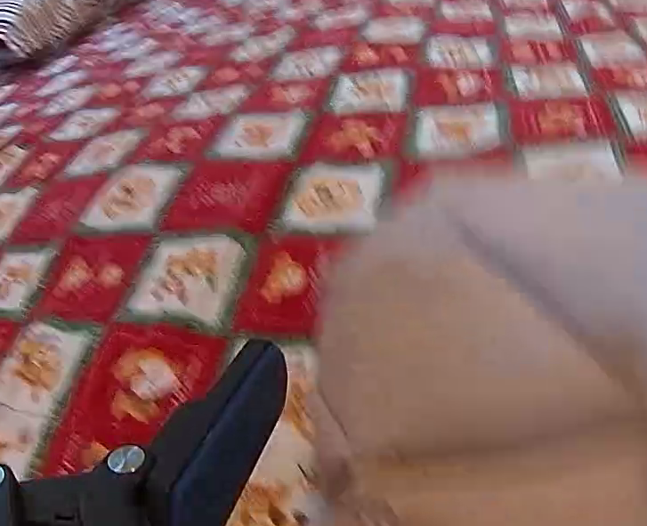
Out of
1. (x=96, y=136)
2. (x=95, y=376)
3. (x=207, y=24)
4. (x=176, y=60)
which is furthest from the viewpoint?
(x=207, y=24)

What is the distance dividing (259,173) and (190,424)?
397 mm

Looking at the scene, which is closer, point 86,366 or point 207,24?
point 86,366

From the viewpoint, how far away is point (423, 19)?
2.390ft

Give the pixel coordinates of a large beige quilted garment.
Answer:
(567,382)

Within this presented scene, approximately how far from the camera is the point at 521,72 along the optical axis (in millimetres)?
540

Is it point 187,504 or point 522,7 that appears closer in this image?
point 187,504

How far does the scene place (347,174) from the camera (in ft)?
1.49

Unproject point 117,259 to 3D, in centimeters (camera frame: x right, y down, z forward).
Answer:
(-16.7, 0.1, 41.8)

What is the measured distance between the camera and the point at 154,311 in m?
0.37

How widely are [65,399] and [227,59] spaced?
0.55 m

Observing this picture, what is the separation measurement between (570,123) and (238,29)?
23.86 inches

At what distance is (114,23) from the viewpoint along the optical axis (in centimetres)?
111.2

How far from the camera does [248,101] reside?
596mm

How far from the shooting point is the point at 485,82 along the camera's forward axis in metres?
0.54

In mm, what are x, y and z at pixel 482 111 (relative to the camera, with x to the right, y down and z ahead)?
(148, -143, 490)

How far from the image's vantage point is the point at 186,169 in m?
0.49

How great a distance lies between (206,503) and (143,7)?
134.0 cm
